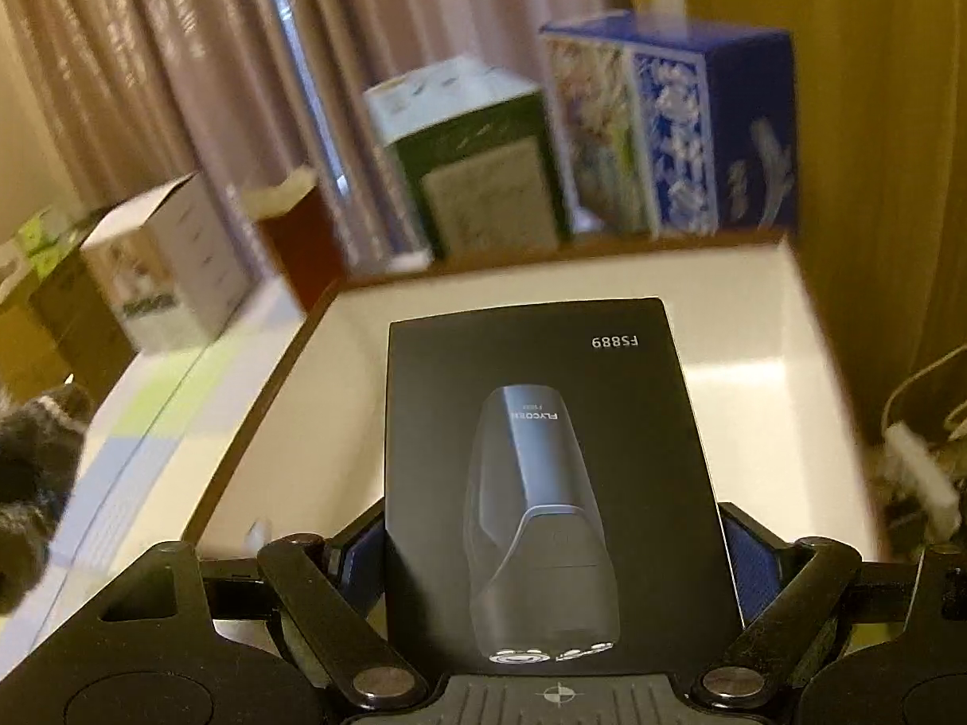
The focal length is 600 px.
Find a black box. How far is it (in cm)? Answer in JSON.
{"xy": [557, 533], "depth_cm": 11.1}
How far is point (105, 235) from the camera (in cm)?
55.1
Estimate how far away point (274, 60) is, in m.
1.238
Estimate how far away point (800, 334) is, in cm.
34.8
